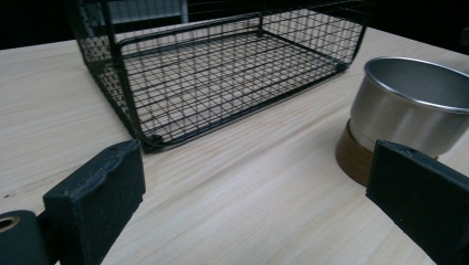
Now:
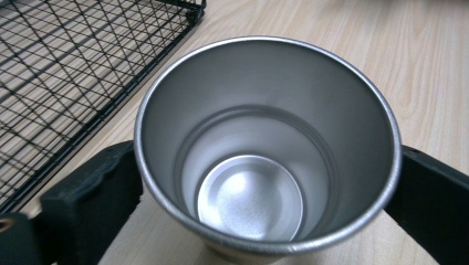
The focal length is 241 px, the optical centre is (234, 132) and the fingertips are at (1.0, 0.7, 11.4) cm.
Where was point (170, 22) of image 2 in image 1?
[321, 68]
